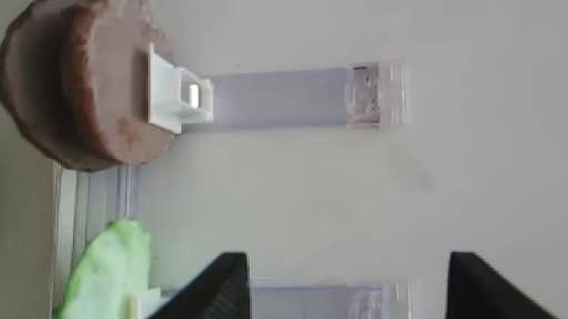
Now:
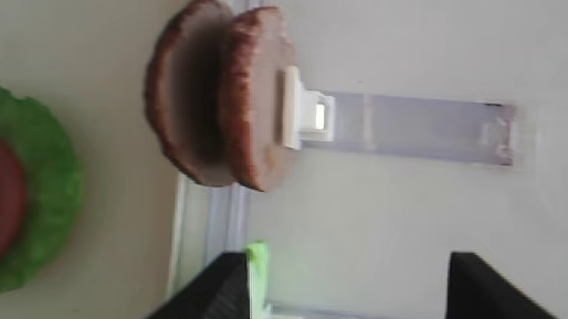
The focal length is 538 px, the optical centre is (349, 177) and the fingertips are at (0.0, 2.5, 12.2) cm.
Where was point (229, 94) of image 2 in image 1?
[70, 63]
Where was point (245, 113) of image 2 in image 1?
[86, 79]
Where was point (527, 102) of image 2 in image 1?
[389, 61]
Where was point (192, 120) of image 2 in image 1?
[49, 100]
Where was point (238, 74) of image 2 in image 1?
[77, 42]
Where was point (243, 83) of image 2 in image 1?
[82, 50]
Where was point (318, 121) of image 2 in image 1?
[192, 101]
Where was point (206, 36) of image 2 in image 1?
[57, 19]
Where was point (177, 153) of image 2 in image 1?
[32, 132]
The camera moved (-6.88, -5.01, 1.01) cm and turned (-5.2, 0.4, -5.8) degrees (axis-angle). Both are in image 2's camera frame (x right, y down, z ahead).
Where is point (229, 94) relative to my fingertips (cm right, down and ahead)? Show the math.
Same point in image 1: (70, 63)
Lens distortion: small
With the camera's turn undone = (70, 63) rotated by (5.2, -0.4, 5.8) degrees = (74, -19)
Parallax in x = 74 - 229 = -155 px
Pixels from centre = 74 - 349 = -275 px
Depth = (focal length * move right - pixels from centre * move ahead) / parallax = (538 * (-6.88) - (-275) * 1.01) / (-155) = (-3701.44 - (-277.75)) / (-155) = -3423.69 / (-155) = 22.1 cm
Right of the camera = (x - centre x) * depth / focal length = (229 - 349) * 22.1 / 538 = -4.9 cm
Down from the camera = (y - centre y) * depth / focal length = (94 - 177) * 22.1 / 538 = -3.4 cm
From the fingertips = (right, down, depth) - fingertips = (-4.9, -3.4, 22.1) - (0.0, 2.5, 12.2) = (-4.9, -5.9, 9.9) cm
Between the fingers? no
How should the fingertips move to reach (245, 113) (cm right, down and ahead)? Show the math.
Same point in image 1: (86, 79)
Lens distortion: small
With the camera's turn undone = (86, 79) rotated by (5.2, -0.4, 5.8) degrees = (89, 0)
Parallax in x = 89 - 245 = -156 px
Pixels from centre = 89 - 349 = -260 px
Depth = (focal length * move right - pixels from centre * move ahead) / parallax = (538 * (-6.88) - (-260) * 1.01) / (-156) = (-3701.44 - (-262.6)) / (-156) = -3438.84 / (-156) = 22.0 cm
Right of the camera = (x - centre x) * depth / focal length = (245 - 349) * 22.0 / 538 = -4.3 cm
Down from the camera = (y - centre y) * depth / focal length = (113 - 177) * 22.0 / 538 = -2.6 cm
From the fingertips = (right, down, depth) - fingertips = (-4.3, -2.6, 22.0) - (0.0, 2.5, 12.2) = (-4.3, -5.1, 9.8) cm
Between the fingers? no
